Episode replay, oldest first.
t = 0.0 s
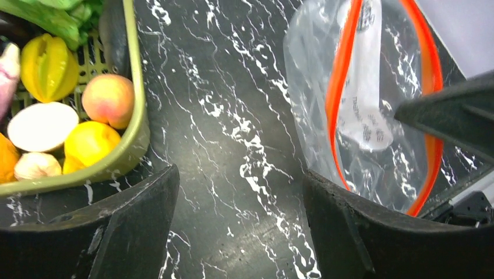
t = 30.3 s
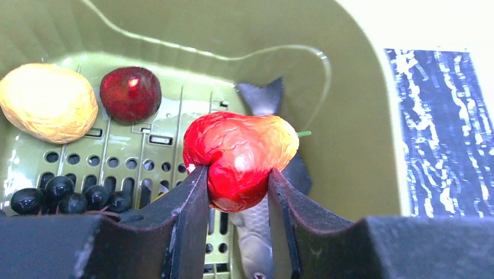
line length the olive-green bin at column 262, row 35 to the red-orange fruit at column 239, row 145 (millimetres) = 126
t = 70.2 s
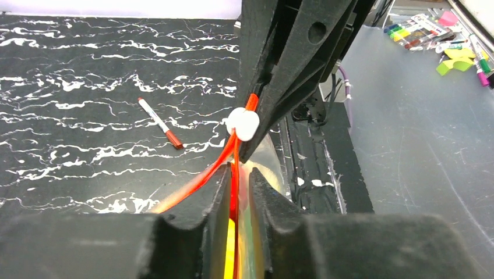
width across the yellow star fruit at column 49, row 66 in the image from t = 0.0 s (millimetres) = 73
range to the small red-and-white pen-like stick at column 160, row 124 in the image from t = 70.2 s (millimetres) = 465
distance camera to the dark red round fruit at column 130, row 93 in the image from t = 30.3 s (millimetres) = 196
